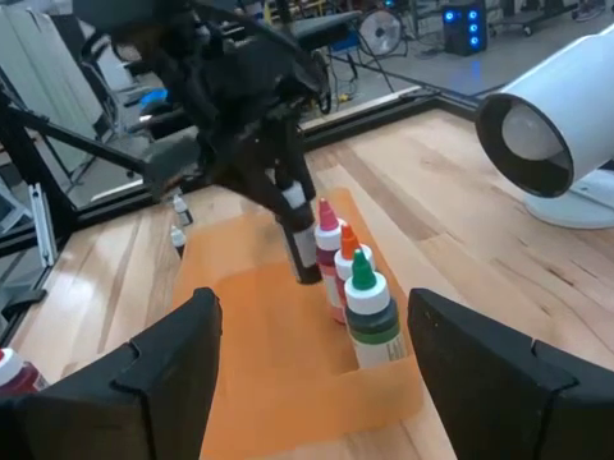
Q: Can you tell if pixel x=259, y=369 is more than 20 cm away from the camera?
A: yep
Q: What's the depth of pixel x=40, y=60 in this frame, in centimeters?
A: Pixel x=40, y=60 sits about 413.7 cm away.
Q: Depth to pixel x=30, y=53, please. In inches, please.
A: That's 159.3 in.
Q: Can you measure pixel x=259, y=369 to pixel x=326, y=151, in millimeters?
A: Roughly 489 mm in a straight line.
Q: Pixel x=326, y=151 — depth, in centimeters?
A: I'd estimate 76.2 cm.
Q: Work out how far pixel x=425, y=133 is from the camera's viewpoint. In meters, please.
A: I'd estimate 0.711 m.
